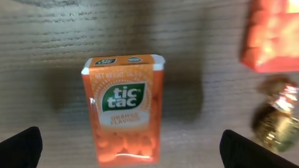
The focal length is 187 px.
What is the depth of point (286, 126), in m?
0.10
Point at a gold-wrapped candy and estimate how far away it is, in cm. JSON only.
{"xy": [277, 114], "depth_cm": 10.5}
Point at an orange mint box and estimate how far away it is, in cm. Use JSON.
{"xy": [124, 109], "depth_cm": 9.1}
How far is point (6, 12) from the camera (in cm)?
8.7
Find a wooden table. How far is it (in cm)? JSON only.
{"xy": [16, 54], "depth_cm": 9.5}
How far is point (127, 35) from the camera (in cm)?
9.3
